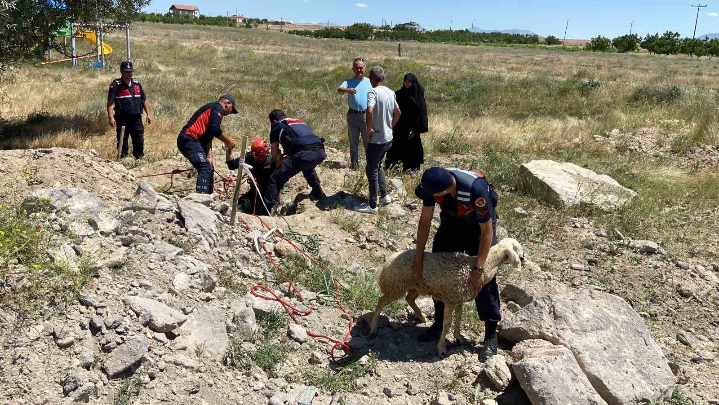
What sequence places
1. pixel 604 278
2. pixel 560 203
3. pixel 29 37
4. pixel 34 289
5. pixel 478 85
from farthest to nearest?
1. pixel 478 85
2. pixel 29 37
3. pixel 560 203
4. pixel 604 278
5. pixel 34 289

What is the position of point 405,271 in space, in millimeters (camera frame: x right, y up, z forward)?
(385, -580, 4230)

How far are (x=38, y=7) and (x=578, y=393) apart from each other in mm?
9998

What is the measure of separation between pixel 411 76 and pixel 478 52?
46.5m

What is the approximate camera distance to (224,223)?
18.1ft

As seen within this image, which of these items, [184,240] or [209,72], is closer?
[184,240]

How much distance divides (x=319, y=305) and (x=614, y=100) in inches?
565

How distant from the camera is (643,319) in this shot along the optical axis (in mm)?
4441

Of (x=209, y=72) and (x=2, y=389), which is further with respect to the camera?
(x=209, y=72)

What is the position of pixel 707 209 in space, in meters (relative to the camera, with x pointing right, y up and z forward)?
(5.48, -0.10, 7.97)

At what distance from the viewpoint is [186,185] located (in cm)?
776

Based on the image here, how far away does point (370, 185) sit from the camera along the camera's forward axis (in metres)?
7.30

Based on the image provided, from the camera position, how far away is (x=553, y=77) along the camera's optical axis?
2134 centimetres

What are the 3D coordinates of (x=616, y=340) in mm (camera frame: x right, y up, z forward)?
(2024, -1085, 3988)

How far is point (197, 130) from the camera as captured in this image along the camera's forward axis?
6.66 metres

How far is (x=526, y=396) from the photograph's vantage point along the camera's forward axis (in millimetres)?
3820

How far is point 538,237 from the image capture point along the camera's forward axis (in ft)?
23.0

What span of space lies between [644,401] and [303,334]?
2.66 m

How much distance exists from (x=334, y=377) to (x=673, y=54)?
70.8 meters

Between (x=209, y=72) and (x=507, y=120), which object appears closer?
(x=507, y=120)

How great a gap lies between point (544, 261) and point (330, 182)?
142 inches

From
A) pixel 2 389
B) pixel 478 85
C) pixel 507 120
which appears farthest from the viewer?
pixel 478 85

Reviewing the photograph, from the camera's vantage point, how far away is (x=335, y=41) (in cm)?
5972
